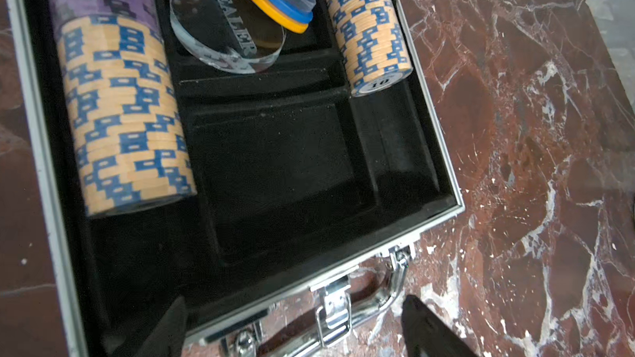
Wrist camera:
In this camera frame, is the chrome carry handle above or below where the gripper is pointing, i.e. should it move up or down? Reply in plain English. In the picture, down.
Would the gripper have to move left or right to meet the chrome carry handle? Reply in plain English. Left, no doubt.
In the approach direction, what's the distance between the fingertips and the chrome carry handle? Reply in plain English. 0.01 meters along the approach axis.
